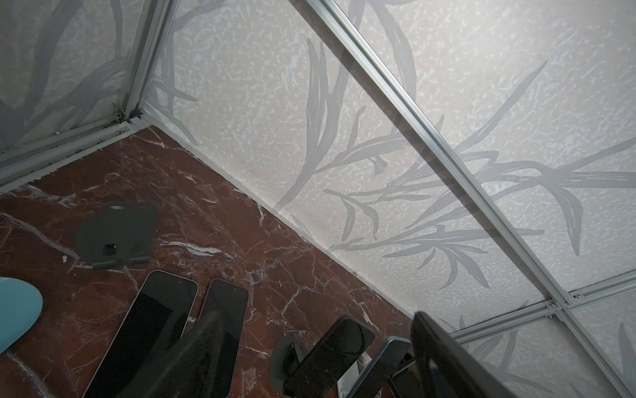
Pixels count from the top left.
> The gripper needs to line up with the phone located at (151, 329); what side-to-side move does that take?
left 21.3cm
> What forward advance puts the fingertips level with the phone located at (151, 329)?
12.9cm
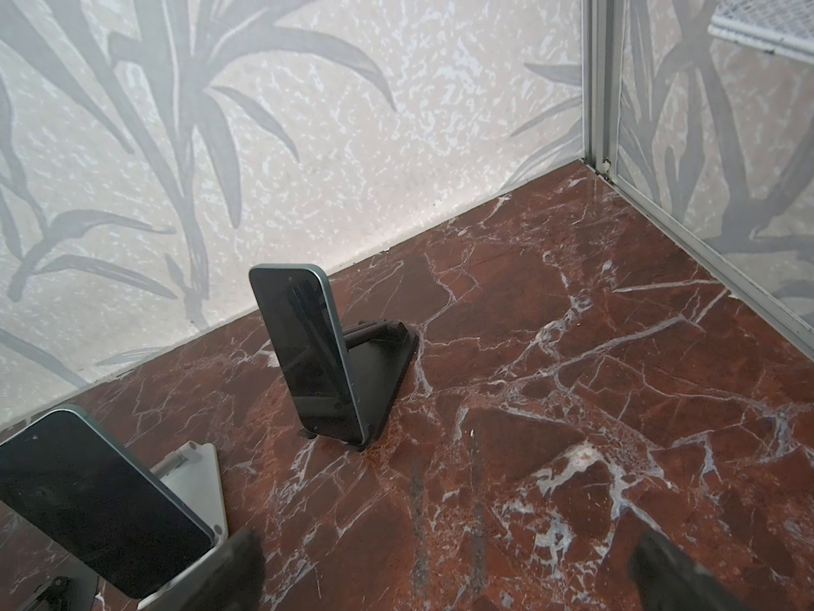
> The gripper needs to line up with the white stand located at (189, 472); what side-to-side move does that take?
left 24.4cm
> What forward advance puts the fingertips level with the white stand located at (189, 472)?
21.0cm
